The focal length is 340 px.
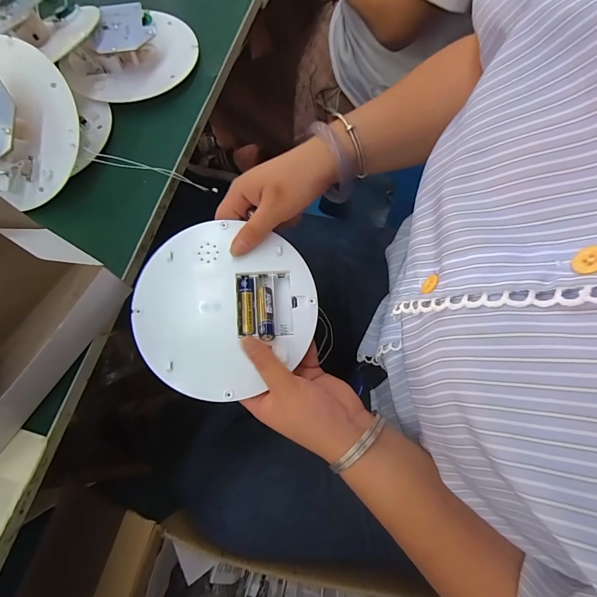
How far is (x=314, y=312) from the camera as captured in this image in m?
0.296

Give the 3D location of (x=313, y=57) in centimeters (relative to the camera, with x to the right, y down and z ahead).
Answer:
(2.7, -43.1, 61.3)

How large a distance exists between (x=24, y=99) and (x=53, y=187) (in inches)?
3.12

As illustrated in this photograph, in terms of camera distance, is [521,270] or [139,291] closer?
[521,270]

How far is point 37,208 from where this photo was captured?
0.329 metres

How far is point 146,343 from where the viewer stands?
0.918 ft

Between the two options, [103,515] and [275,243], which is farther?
[103,515]

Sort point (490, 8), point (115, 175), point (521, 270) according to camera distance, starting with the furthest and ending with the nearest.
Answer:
point (115, 175) → point (490, 8) → point (521, 270)

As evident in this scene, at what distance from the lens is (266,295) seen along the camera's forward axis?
0.295 meters

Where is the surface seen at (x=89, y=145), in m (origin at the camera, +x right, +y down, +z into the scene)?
(-0.216, -0.158, 0.355)

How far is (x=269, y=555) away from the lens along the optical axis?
367 mm

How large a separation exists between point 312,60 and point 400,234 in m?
0.438

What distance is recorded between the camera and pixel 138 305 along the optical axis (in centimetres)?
28.7

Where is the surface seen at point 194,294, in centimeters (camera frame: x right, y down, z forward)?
(-8.9, -0.3, 29.3)

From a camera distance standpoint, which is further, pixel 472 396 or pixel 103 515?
pixel 103 515

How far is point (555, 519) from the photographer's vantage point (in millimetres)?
229

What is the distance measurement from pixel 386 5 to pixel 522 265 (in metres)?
0.412

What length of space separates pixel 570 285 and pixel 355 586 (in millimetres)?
390

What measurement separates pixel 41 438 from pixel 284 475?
0.753ft

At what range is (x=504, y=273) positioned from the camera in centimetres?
16.1

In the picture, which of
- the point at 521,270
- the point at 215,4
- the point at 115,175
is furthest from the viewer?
the point at 215,4

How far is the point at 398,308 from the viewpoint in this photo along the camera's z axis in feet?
0.726

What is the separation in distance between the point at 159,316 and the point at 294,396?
13.1 centimetres
